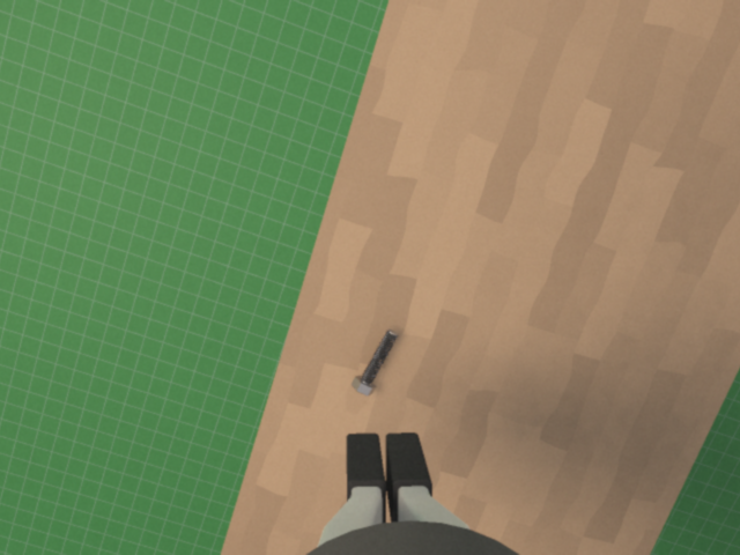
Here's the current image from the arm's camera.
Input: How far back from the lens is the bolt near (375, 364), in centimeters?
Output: 24.0cm
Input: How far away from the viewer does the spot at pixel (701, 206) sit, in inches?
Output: 9.6in
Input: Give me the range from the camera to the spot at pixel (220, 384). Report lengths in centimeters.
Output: 24.4cm
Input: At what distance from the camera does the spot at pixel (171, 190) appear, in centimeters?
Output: 22.5cm
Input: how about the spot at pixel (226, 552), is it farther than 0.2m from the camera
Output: yes
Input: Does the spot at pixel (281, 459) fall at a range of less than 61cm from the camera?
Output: yes
